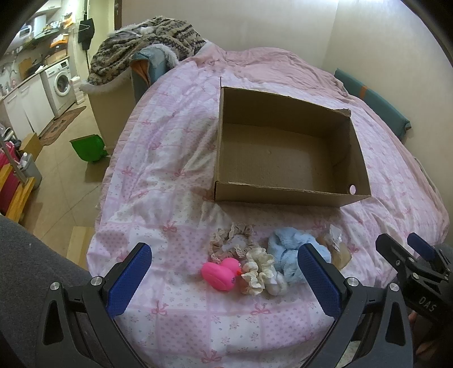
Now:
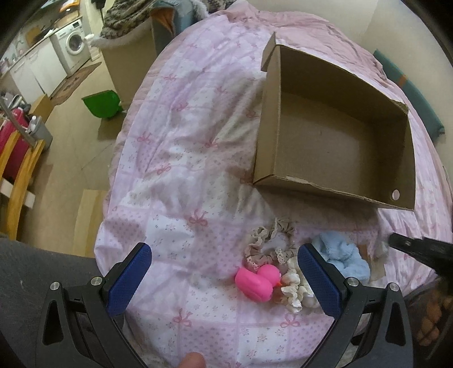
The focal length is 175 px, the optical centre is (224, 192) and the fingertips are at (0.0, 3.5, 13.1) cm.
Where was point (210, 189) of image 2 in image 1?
[178, 205]
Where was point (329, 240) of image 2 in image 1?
[283, 233]
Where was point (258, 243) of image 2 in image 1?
[216, 239]
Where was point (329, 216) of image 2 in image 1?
[285, 218]
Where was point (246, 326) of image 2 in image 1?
[217, 314]
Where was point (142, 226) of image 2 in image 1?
[126, 234]
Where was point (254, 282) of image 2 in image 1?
[216, 269]
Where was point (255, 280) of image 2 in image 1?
[217, 268]
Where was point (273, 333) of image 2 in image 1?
[244, 320]
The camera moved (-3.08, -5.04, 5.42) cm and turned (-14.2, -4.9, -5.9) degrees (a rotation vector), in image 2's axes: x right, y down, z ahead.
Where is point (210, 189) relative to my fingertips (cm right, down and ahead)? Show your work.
Same point in image 1: (178, 205)
Lens distortion: small
Corrected for the turn = (178, 205) rotated by (14.2, 4.9, 5.9) degrees = (194, 157)
Shift in y = 157 - 189 = -32 px
Pixels from centre = 157 - 192 = -35 px
Depth = (focal length · move down - pixels from centre · move ahead) / shift = (175 · (-5.04) - (-35) · 5.42) / (-32) = (-882 - (-189.7)) / (-32) = -692.3 / (-32) = 21.6 cm
Right of the camera = (x - centre x) · depth / focal length = (210 - 224) · 21.6 / 175 = -1.7 cm
Down from the camera = (y - centre y) · depth / focal length = (189 - 192) · 21.6 / 175 = -0.4 cm
Offset = (right, down, depth) - fingertips = (-1.7, -0.4, 21.6) - (0.0, 3.5, 13.1) = (-1.7, -3.9, 8.5) cm
Between the fingers? no
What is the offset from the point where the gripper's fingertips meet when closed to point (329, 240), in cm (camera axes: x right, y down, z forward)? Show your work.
Same point in image 1: (283, 233)
Lens distortion: too large to triangulate
Depth ≈ 18.4 cm
Right of the camera ≈ 13.1 cm
Down from the camera ≈ 6.0 cm
Offset = (right, down, depth) - fingertips = (13.1, 6.0, 18.4) - (0.0, 3.5, 13.1) = (13.1, 2.5, 5.3) cm
Between the fingers? no
